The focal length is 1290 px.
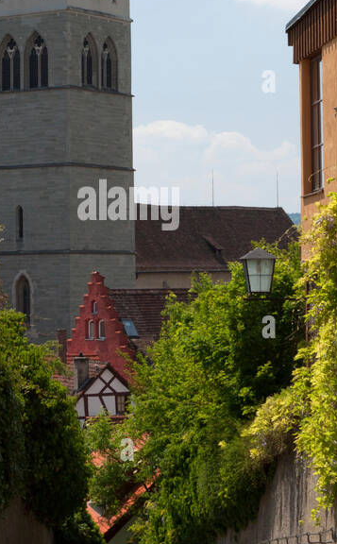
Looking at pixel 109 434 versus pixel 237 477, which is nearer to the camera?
pixel 237 477

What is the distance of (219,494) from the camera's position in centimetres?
1835

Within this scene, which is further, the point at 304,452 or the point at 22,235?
the point at 22,235

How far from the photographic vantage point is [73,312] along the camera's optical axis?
76.1 metres

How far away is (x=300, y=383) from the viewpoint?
1396 cm

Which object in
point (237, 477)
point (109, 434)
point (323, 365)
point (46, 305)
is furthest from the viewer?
point (46, 305)

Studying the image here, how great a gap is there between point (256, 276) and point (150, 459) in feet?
31.9

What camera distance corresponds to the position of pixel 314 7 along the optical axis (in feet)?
47.8

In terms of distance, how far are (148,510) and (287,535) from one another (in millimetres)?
11186

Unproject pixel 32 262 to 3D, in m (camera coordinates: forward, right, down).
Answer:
(77.91, -8.21, -0.60)

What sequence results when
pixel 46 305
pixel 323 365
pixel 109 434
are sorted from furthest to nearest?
pixel 46 305, pixel 109 434, pixel 323 365

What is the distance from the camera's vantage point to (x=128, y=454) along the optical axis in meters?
30.0

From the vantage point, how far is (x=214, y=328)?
61.9 feet

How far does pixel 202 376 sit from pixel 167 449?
2.74 metres

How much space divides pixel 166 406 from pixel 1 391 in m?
8.25

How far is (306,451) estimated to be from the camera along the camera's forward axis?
1322cm

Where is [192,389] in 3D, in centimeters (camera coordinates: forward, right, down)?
(2096, 38, 190)

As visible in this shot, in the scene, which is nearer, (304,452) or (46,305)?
(304,452)

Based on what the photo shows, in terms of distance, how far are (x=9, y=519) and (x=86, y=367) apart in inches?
1337

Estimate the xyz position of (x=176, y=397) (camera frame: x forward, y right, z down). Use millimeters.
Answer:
(22290, 128, 2148)

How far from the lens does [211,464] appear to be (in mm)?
18971

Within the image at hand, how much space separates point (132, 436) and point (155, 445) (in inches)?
137

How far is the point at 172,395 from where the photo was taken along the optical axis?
22.6 metres
